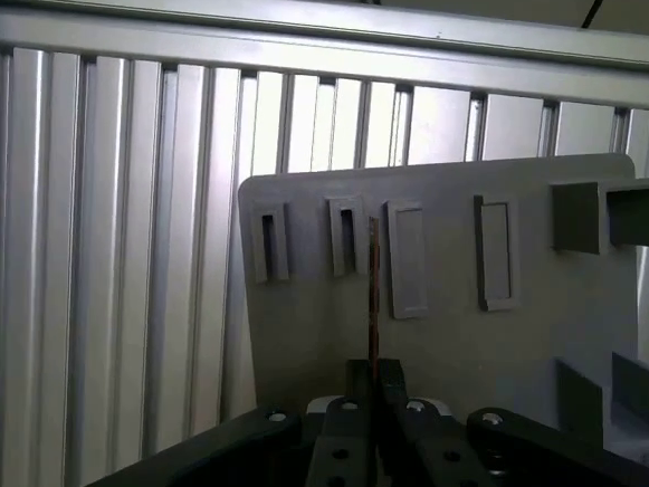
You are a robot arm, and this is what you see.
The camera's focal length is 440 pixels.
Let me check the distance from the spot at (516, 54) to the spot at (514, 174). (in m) around 0.064 m
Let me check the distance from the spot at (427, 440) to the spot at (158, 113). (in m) around 0.199 m
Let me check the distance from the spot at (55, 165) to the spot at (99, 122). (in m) around 0.032 m
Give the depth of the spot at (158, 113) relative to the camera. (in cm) around 22.3 cm
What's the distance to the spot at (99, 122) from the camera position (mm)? around 222 mm
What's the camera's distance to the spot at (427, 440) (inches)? around 3.7 in
